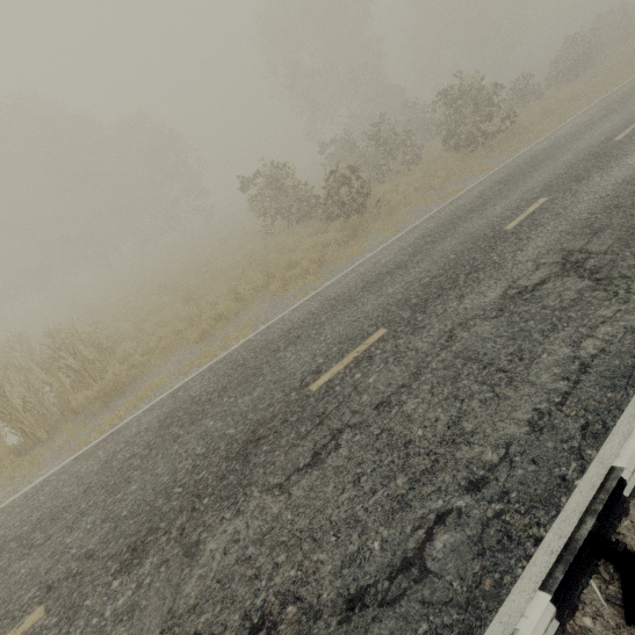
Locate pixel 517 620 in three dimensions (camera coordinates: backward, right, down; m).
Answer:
(-2.72, 1.44, 2.18)

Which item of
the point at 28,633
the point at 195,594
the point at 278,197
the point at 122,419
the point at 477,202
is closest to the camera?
the point at 195,594

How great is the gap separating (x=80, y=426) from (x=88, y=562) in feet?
17.0

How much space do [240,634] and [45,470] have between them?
263 inches

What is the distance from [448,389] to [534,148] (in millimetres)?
13418

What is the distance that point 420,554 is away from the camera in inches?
130

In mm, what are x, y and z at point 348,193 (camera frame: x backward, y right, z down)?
(-14830, 1264, -5013)

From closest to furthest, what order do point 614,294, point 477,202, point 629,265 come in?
1. point 614,294
2. point 629,265
3. point 477,202

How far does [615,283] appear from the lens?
17.5ft

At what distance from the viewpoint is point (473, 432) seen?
415 centimetres

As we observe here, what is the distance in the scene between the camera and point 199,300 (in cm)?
1402

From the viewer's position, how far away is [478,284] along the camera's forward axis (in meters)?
6.71

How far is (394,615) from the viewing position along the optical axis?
3.01m

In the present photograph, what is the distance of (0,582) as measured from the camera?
16.5 ft

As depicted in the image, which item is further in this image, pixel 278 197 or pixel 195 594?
pixel 278 197

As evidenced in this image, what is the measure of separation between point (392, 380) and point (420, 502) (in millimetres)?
1918

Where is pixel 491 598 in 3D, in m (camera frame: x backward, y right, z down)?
(-2.88, 1.33, 2.14)

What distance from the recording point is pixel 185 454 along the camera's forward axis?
5.84 m

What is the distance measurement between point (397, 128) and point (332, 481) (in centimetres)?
3005

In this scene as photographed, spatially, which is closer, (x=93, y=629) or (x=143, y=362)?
(x=93, y=629)

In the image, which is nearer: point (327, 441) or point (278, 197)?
point (327, 441)

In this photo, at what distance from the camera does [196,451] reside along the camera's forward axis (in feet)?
19.0
